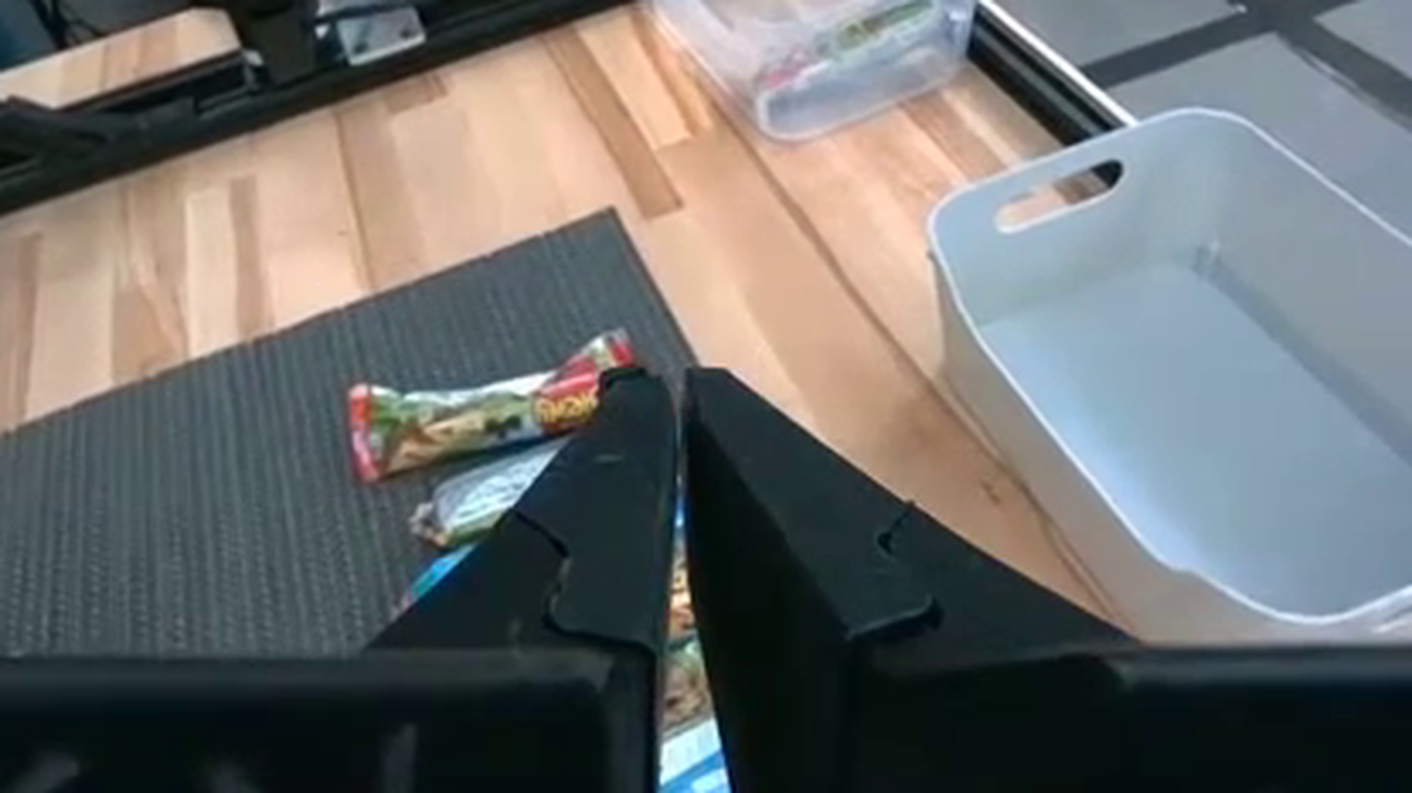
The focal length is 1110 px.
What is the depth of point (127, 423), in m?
0.538
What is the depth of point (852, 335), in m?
0.495
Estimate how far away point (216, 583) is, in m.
0.460
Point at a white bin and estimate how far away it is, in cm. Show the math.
Position in the image: (1318, 454)
Edges: (1112, 596), (1384, 225)
Span in the image = √((1384 − 1112)² + (596 − 225)²) = 460 px
Real span ≈ 16.3 cm
Depth = focal length × real span / span in the image = 1110 × 16.3 / 460 = 39.3 cm
